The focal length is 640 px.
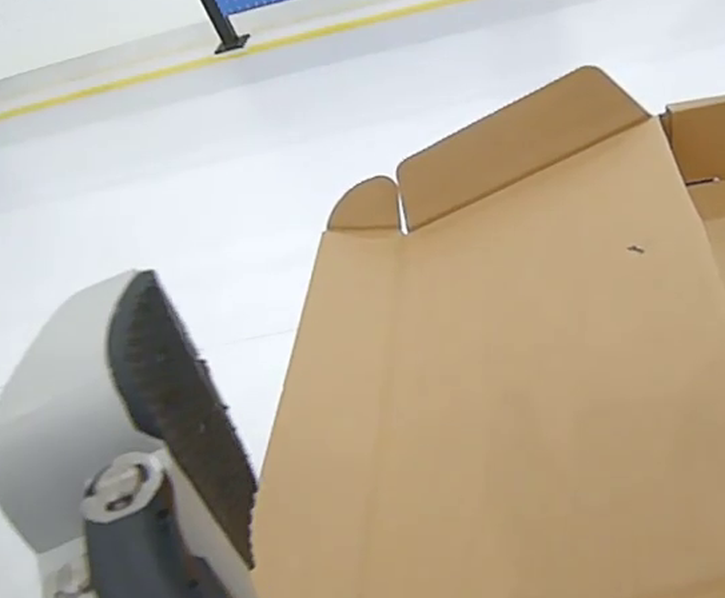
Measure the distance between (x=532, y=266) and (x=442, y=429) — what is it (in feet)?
0.370

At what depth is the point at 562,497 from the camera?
0.869 ft

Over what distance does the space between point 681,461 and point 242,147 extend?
2.260 meters

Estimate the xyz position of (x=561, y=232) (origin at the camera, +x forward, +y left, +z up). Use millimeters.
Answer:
(377, -120, 40)

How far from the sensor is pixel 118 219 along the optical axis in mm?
2278

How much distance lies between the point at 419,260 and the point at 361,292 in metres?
0.046

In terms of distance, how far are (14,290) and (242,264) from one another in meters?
0.806

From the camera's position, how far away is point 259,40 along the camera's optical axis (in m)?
3.083

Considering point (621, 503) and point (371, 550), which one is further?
point (371, 550)

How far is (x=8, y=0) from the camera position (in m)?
3.261

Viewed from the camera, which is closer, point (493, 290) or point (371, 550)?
point (371, 550)

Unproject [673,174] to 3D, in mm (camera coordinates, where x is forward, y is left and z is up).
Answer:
(352, -184, 75)

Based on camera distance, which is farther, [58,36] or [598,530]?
[58,36]

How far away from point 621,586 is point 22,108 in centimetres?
370.7

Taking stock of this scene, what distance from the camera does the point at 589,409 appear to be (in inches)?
11.21

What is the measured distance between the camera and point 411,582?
281mm

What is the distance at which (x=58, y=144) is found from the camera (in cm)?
290.4

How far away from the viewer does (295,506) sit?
344mm

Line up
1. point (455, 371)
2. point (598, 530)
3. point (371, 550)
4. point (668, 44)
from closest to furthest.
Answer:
point (598, 530)
point (371, 550)
point (455, 371)
point (668, 44)

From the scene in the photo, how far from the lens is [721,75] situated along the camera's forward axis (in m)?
1.666

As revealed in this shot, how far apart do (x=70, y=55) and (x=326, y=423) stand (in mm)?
3610

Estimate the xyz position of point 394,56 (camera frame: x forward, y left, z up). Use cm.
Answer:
(249.5, -12.1, 94.4)

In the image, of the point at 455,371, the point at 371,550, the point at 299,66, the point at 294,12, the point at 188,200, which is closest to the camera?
the point at 371,550
